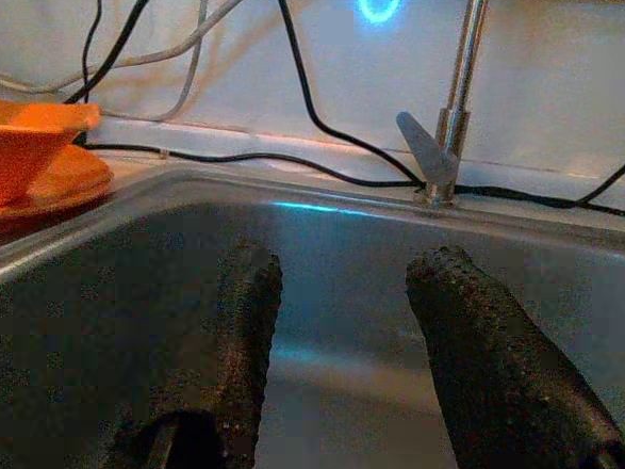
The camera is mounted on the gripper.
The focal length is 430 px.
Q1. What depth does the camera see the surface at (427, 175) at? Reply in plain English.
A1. In camera coordinates, the surface at (427, 175) has a depth of 14.5 inches.

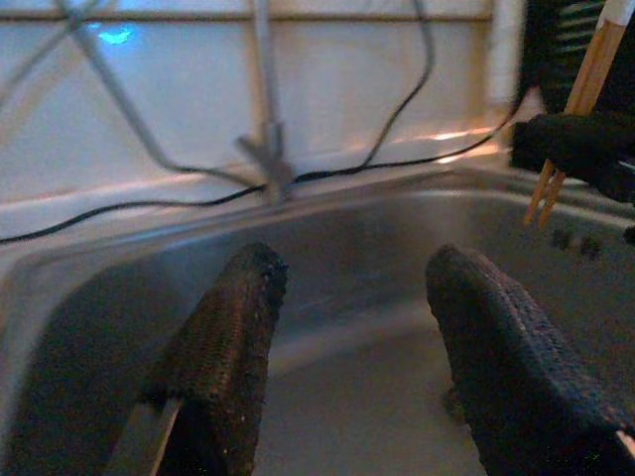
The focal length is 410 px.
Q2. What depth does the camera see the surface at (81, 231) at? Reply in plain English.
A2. In camera coordinates, the surface at (81, 231) has a depth of 15.9 inches.

